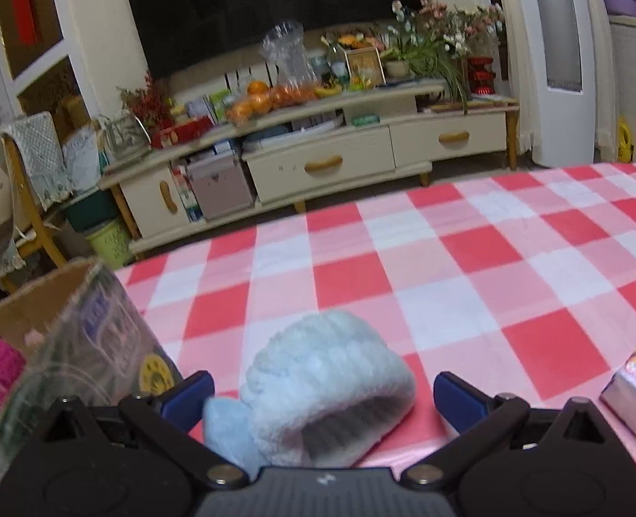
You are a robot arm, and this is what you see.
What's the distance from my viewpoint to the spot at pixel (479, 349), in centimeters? 16.7 cm
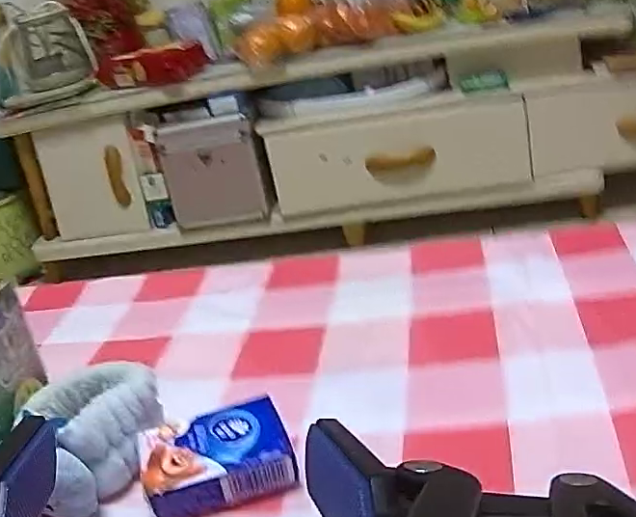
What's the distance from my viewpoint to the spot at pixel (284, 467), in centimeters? 29.8 cm
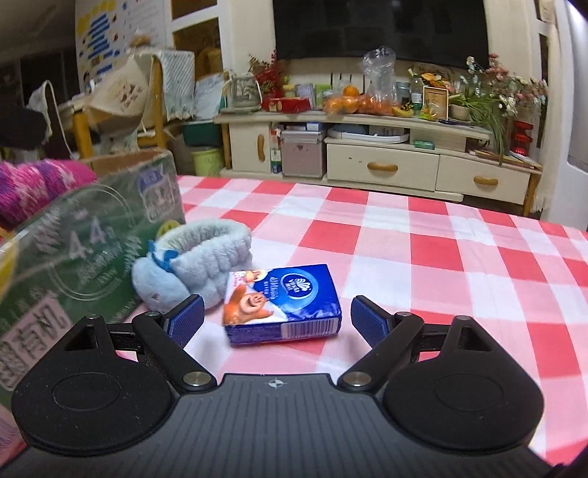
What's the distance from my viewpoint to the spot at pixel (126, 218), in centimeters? 16.7 cm
